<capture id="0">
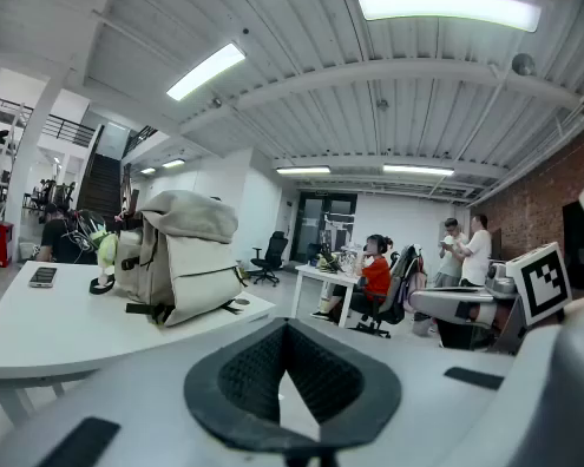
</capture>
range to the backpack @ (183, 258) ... 0.41 m
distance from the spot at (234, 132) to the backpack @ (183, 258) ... 3.54 m
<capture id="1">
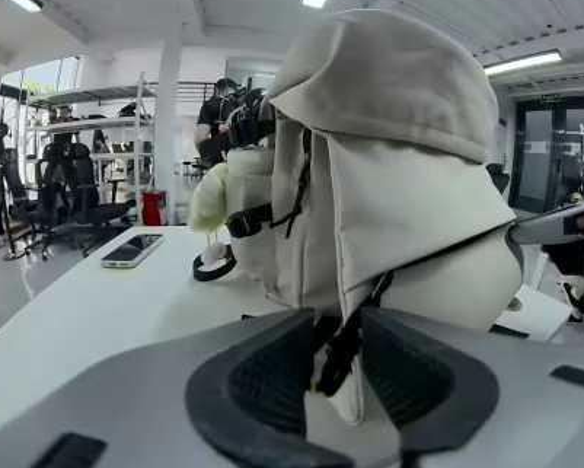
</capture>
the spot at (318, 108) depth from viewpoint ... 0.17 m
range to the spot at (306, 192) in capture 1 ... 0.22 m
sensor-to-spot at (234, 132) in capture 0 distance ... 3.16 m
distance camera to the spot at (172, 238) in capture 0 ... 0.42 m
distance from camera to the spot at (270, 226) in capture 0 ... 4.61 m
